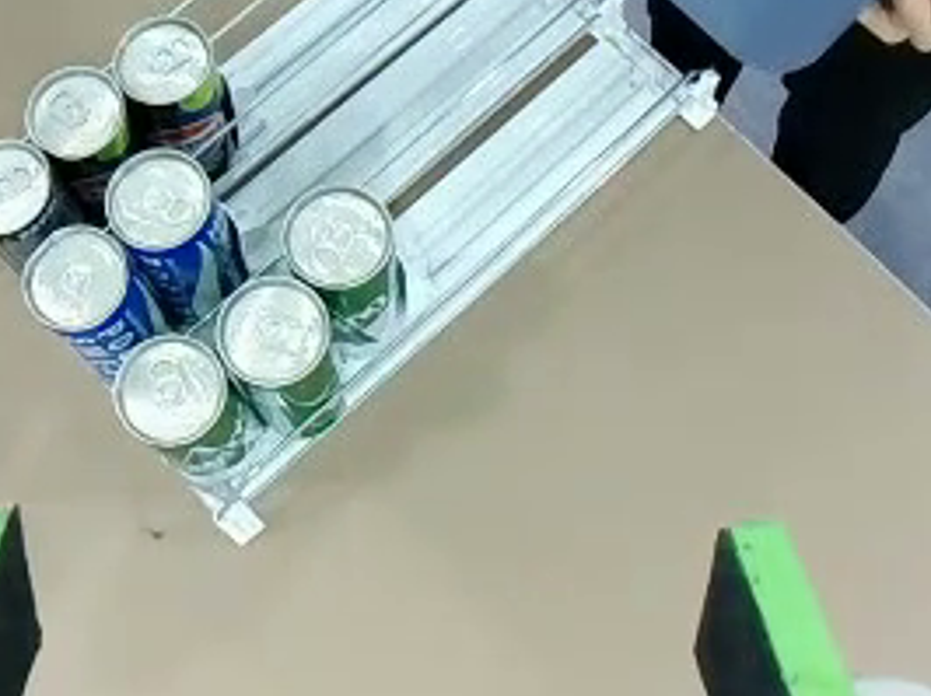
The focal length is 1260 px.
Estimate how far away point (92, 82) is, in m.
0.637
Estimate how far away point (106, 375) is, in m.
0.660
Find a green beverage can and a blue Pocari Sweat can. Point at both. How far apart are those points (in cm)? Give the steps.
Green beverage can: pixel (337, 225), depth ~ 58.4 cm
Blue Pocari Sweat can: pixel (166, 215), depth ~ 58.9 cm
Difference in the image plane ~ 8.1 cm
Depth difference = 58.9 - 58.4 = 0.5 cm
Distance = sqrt(difference in the image plane**2 + depth difference**2) = sqrt(8.1**2 + 0.5**2) = 8.1 cm
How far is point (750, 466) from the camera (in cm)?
66.3
